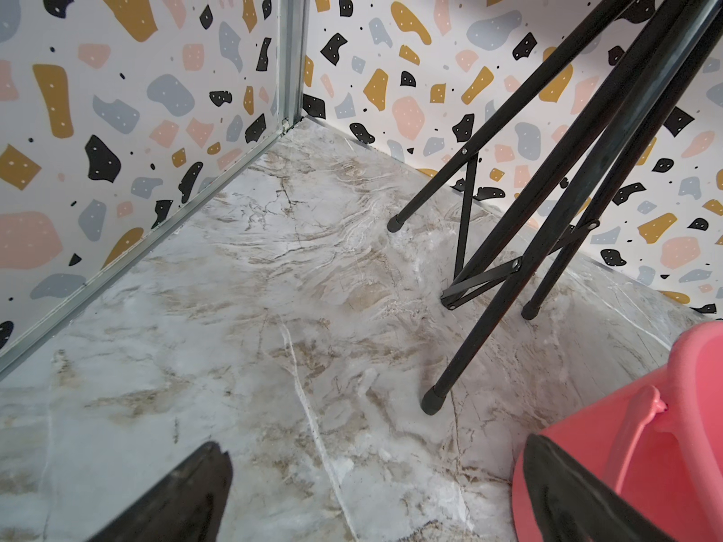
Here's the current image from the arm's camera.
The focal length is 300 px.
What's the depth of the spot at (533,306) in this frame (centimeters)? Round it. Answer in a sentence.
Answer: Seen from the camera, the spot at (533,306) lies at a depth of 36 cm.
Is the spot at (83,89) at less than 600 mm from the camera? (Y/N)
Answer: Y
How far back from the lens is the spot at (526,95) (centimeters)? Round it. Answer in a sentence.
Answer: The distance from the camera to the spot at (526,95) is 23 cm.
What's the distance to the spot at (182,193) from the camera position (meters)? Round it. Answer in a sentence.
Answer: The z-distance from the camera to the spot at (182,193) is 0.41 m.
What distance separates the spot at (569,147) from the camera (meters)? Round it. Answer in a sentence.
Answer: The spot at (569,147) has a depth from the camera of 0.21 m.
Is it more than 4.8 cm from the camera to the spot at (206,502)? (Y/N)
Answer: Y
